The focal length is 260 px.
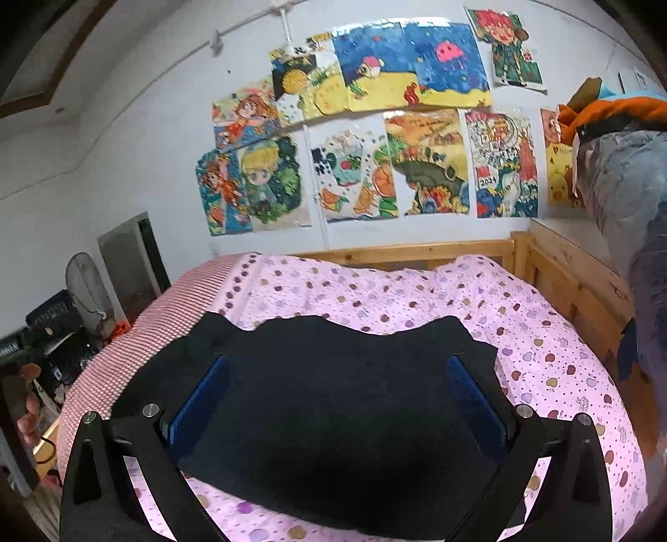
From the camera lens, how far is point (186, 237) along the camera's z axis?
1.118 meters

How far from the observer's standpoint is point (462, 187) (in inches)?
29.00

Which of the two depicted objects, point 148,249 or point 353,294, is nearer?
point 353,294

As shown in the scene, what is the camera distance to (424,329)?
36.1cm

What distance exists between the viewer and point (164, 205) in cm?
107.0

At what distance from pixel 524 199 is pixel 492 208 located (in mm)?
133

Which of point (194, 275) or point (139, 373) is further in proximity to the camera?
point (194, 275)

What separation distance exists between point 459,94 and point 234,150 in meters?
0.838

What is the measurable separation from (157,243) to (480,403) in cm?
155.9

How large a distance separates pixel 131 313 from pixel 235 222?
4.951ft

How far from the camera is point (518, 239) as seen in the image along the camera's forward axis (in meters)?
0.680

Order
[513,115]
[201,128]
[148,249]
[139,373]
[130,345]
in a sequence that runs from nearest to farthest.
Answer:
[139,373], [130,345], [513,115], [201,128], [148,249]

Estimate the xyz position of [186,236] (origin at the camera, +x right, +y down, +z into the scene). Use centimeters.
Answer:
(-73.5, -22.3, 111.4)

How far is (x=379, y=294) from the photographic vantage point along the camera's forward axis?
0.590 meters

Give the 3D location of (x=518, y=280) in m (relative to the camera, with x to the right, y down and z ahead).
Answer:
(0.427, -0.003, 0.494)

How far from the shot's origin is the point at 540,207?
2.209 ft

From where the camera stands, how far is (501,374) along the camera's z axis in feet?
0.999
